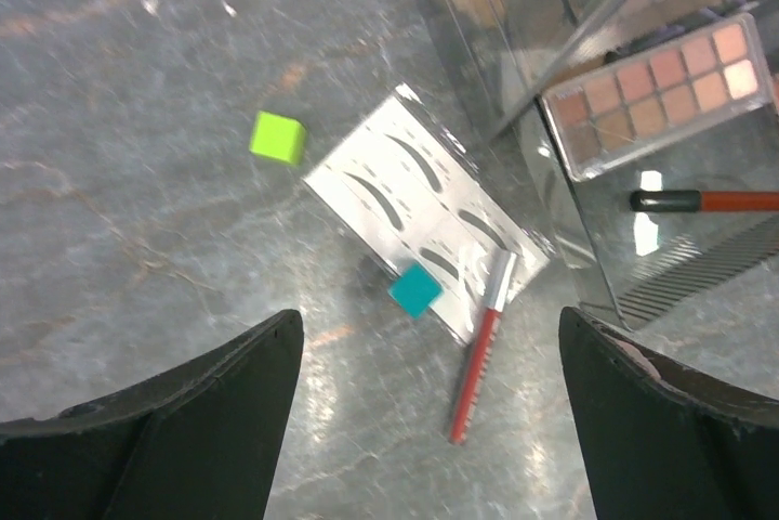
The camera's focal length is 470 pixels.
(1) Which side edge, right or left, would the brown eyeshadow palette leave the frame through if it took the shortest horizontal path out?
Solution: Right
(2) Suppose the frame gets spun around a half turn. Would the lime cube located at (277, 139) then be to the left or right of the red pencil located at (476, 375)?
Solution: Right
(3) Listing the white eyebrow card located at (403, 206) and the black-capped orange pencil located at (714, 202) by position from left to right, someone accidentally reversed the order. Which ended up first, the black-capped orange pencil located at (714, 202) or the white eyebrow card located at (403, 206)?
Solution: The black-capped orange pencil
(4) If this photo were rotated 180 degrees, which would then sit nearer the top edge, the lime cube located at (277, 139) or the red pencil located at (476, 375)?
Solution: The red pencil
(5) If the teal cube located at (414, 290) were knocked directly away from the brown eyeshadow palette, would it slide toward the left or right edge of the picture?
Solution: Left
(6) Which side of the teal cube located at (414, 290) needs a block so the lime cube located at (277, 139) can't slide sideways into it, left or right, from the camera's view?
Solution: Left
